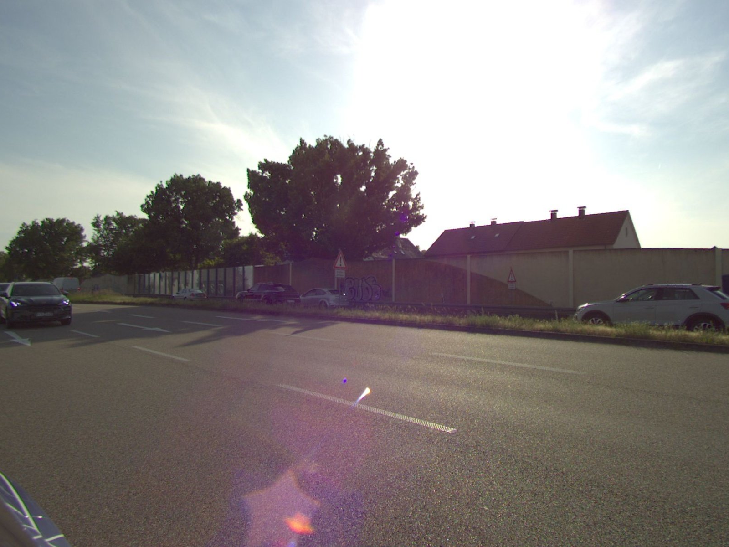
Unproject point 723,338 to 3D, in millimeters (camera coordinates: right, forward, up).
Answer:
(7537, 9312, -1313)

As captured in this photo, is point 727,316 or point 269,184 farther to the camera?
point 269,184

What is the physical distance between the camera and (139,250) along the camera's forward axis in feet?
227

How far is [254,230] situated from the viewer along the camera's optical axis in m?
44.5

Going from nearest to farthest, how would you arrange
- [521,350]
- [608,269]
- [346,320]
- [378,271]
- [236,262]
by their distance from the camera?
[521,350] < [346,320] < [608,269] < [378,271] < [236,262]

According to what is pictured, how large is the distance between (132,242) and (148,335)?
75.7 m

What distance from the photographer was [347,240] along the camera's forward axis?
38141 mm

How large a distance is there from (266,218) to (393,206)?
11.9 m

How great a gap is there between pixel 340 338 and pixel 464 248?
42723mm

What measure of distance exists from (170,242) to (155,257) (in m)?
14.7

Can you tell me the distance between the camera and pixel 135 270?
7794 centimetres

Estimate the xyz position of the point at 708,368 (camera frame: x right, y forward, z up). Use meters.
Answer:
(5.75, 7.43, -1.53)

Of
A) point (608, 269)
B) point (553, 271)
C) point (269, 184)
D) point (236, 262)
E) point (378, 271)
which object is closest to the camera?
point (608, 269)

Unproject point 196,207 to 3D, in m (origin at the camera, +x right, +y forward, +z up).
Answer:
(-23.22, 63.66, 8.88)

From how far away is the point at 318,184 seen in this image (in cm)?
3949

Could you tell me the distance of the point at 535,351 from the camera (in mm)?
9527

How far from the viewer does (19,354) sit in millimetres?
10130

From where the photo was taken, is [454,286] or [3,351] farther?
[454,286]

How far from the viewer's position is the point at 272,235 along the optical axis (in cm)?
4175

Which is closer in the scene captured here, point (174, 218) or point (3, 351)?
point (3, 351)

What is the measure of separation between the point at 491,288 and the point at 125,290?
61.4 metres

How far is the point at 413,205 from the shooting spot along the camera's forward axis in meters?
41.0

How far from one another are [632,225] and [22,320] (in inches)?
1906
